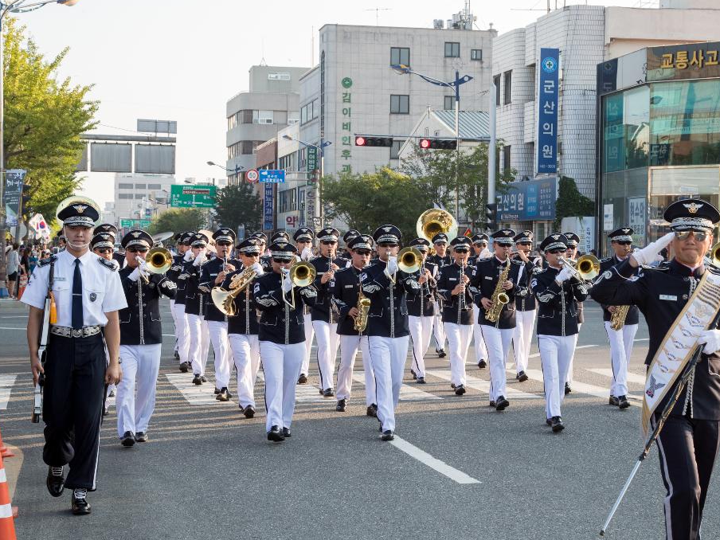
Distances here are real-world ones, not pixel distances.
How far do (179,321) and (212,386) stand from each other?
2.30 metres

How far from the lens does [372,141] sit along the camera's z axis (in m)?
44.3

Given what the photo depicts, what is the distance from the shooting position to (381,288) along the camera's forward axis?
12.0 metres

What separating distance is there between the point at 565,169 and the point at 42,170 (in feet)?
75.4

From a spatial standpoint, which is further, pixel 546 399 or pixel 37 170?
pixel 37 170

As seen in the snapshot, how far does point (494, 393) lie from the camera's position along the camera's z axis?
43.8ft

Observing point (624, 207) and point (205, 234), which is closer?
point (205, 234)

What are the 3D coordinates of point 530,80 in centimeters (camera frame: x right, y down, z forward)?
(811, -906, 5506)

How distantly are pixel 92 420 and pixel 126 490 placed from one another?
107 centimetres

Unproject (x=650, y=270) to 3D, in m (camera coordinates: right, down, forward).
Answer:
(1.62, 0.00, 6.41)

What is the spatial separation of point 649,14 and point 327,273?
43.0 meters

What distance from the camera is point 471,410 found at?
43.4ft

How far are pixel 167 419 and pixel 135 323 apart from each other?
211 centimetres

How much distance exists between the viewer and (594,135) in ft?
165

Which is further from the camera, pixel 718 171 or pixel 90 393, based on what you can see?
pixel 718 171

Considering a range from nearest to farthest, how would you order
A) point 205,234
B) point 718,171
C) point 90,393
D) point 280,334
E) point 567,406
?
point 90,393
point 280,334
point 567,406
point 205,234
point 718,171

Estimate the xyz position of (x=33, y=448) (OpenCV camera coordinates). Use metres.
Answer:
(-3.03, 1.66, 10.89)

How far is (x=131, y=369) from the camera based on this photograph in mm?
10816

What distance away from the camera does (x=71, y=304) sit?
8.03 m

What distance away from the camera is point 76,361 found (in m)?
7.97

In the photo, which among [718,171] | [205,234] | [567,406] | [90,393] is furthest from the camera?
[718,171]

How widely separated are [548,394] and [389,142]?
33568mm

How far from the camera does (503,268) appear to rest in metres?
14.7
